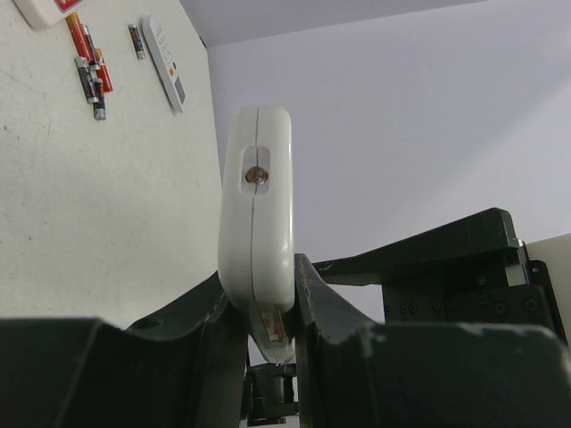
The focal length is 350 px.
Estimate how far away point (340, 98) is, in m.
0.87
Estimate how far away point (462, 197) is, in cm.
82.0
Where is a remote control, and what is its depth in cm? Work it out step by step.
Pixel: (257, 205)
Opposite edges: (219, 235), (293, 234)
Span in the image = √((293 − 219)² + (235 − 234)²) = 74 px
Real span ≈ 1.7 cm
Distance = focal length × real span ÷ span in the image = 350 × 1.7 ÷ 74 = 8.0 cm
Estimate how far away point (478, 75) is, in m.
0.84
